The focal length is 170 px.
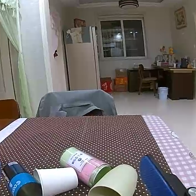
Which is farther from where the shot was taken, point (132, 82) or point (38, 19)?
point (132, 82)

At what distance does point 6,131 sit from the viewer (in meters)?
0.712

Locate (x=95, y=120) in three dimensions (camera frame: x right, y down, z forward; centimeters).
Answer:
(-1.0, 10.5, 81.9)

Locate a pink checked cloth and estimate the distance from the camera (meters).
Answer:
(184,157), 0.466 meters

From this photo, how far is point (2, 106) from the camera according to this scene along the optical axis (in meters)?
1.051

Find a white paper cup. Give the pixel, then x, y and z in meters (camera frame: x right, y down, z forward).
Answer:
[57, 182], at (-0.081, 0.178, 0.327)

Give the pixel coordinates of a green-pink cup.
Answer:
(84,167)

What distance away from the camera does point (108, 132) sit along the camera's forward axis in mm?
681

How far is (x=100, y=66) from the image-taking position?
5.148 m

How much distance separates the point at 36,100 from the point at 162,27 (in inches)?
166.30

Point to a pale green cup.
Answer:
[113, 195]

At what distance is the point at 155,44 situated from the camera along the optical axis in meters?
4.857

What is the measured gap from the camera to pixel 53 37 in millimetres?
2766

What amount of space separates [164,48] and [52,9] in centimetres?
343.3

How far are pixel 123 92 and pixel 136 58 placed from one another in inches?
44.73

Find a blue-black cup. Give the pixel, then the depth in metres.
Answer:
[22,183], 0.290 metres

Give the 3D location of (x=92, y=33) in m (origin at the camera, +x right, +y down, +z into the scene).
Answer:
(-0.088, -1.477, 3.802)

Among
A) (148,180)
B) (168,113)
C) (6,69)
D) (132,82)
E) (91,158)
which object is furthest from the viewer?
(132,82)

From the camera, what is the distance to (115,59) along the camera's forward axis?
5081 millimetres

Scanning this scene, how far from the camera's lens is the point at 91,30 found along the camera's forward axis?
12.409ft

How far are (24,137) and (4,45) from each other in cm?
210.8

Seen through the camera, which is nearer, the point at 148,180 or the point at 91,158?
the point at 148,180
